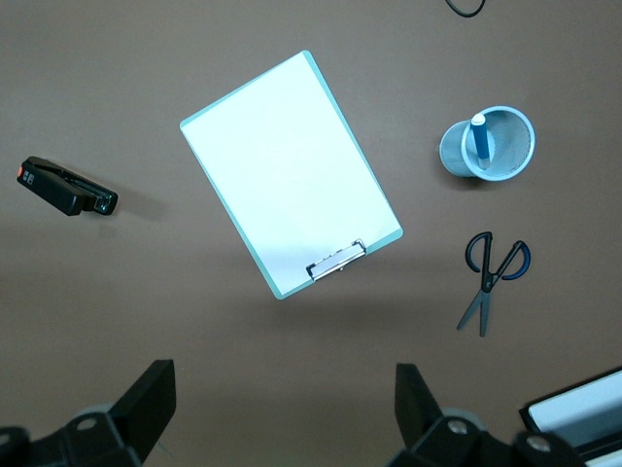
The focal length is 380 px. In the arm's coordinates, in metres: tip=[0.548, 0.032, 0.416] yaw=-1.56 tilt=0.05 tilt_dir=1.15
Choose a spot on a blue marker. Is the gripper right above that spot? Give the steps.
Blue marker: at (478, 122)
Where the gripper would land: (315, 247)
Error right in the picture ≈ 0.196 m
Error up in the picture ≈ 0.163 m
Picture right, in the arm's axes = (cos(yaw), sin(yaw)) = (cos(-1.56), sin(-1.56)) = (0.011, -1.000)
Picture up, in the arm's axes = (-sin(yaw), cos(yaw)) = (1.000, 0.011)
Move = error right · picture right + error up · picture up = 0.196 · (0.011, -1.000) + 0.163 · (1.000, 0.011) = (0.165, -0.194) m
Goal = tip + move = (0.548, 0.032) + (0.165, -0.194) = (0.713, -0.162) m
Distance to move = √(0.165² + (-0.194)²) = 0.255 m
Lined up (within 0.02 m)? 0.255 ≥ 0.02, so no
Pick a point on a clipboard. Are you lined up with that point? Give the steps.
Clipboard: at (277, 151)
Where the gripper would land: (315, 247)
Error right in the picture ≈ -0.054 m
Error up in the picture ≈ 0.147 m
Picture right, in the arm's axes = (cos(yaw), sin(yaw)) = (cos(-1.56), sin(-1.56)) = (0.011, -1.000)
Picture up, in the arm's axes = (-sin(yaw), cos(yaw)) = (1.000, 0.011)
Move = error right · picture right + error up · picture up = -0.054 · (0.011, -1.000) + 0.147 · (1.000, 0.011) = (0.146, 0.056) m
Goal = tip + move = (0.548, 0.032) + (0.146, 0.056) = (0.694, 0.088) m
Distance to move = √(0.146² + 0.056²) = 0.156 m
Lined up (within 0.02 m)? 0.156 ≥ 0.02, so no
